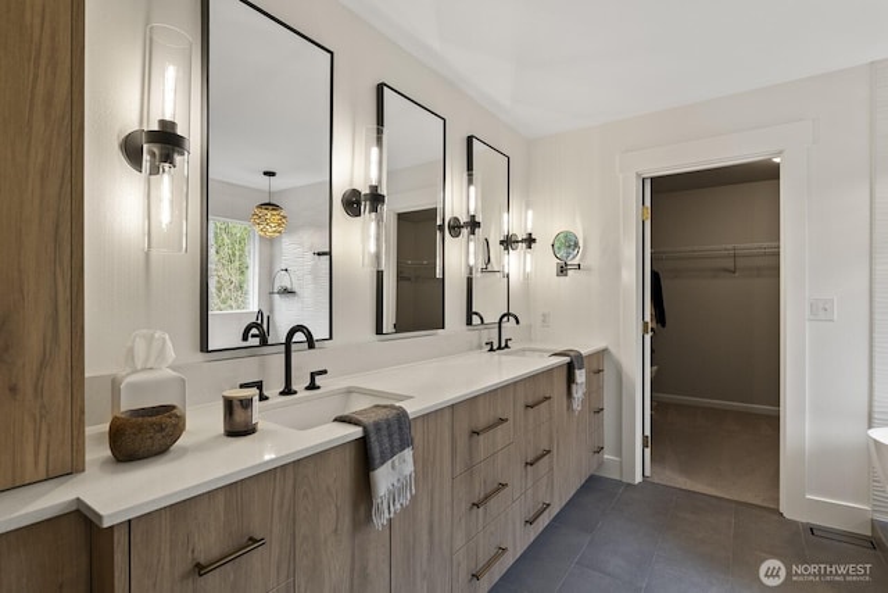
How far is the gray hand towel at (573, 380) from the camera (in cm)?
247.1
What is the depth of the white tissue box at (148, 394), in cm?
111.1
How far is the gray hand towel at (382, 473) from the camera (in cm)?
121.8
